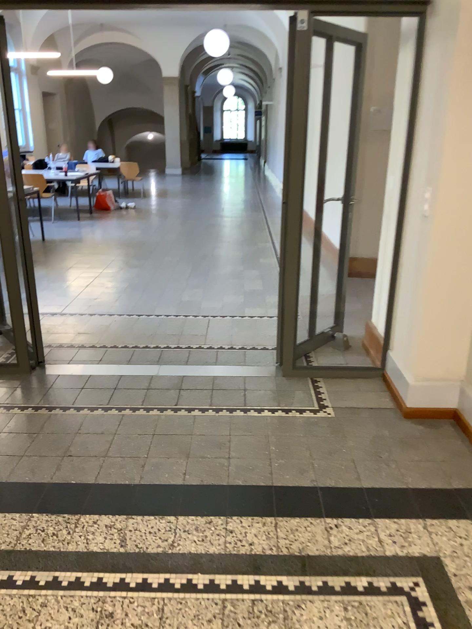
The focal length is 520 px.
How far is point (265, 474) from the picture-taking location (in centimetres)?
242

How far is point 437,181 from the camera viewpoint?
8.40 feet

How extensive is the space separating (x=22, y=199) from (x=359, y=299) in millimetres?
3127

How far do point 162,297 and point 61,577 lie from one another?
10.4ft

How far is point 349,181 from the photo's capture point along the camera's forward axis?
11.7 ft

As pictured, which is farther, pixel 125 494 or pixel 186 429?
pixel 186 429

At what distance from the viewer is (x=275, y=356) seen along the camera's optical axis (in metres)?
3.54

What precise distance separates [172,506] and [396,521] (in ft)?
3.04

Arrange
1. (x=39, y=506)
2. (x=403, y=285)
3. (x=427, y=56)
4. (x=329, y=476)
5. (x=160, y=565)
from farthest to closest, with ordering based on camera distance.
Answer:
(x=403, y=285)
(x=427, y=56)
(x=329, y=476)
(x=39, y=506)
(x=160, y=565)

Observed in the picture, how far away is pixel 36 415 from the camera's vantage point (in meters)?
2.91

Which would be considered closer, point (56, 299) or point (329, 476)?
point (329, 476)

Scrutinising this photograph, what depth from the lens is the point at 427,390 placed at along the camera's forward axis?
2.88 metres

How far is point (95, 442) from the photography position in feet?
8.70

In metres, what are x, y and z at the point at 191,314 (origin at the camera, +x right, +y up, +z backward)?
(-0.37, -0.06, -4.48)

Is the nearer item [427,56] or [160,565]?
[160,565]

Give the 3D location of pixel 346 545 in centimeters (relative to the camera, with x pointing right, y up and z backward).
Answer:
(43, -91, -201)

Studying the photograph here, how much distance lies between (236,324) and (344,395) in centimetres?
137

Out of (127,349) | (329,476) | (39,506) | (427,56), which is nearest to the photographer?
(39,506)

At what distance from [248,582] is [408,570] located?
584 mm

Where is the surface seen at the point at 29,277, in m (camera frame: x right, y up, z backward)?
(-1.30, 0.19, -3.31)

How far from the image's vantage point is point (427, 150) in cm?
262

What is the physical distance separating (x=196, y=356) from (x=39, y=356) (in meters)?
1.04

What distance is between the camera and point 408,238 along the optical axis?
2977 millimetres
